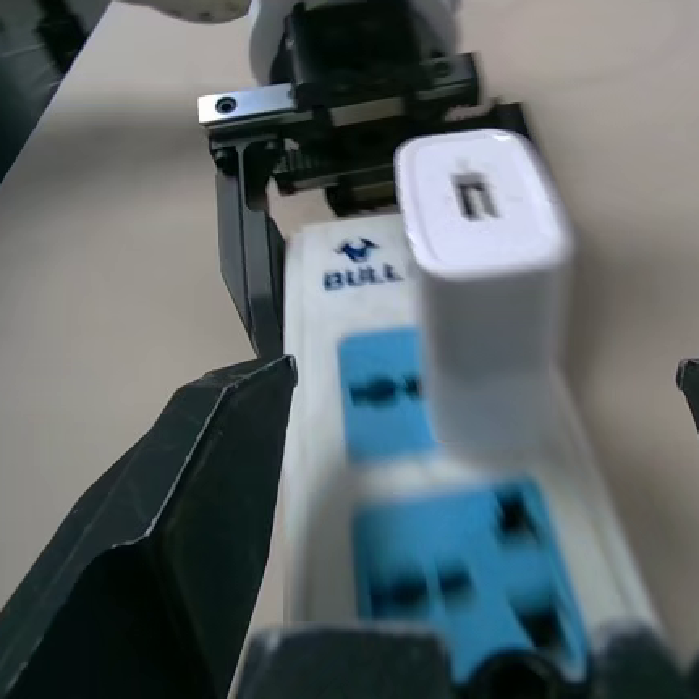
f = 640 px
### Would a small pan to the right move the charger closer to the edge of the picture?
no

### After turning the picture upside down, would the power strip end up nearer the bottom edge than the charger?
no

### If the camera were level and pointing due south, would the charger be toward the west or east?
west

